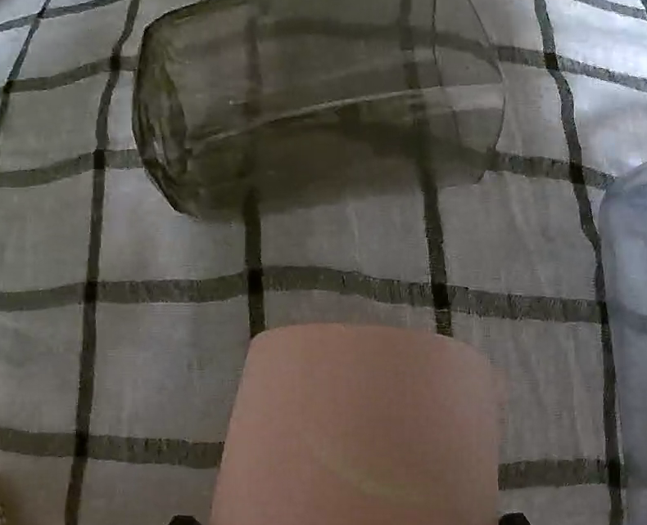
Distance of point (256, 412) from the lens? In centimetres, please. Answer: 9.6 cm
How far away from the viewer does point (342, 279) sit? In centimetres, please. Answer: 15.5 cm
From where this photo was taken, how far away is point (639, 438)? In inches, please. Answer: 4.9 in
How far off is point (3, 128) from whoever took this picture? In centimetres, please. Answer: 19.2 cm
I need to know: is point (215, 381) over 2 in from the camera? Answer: yep
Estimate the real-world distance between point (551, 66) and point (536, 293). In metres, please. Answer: 0.097 m
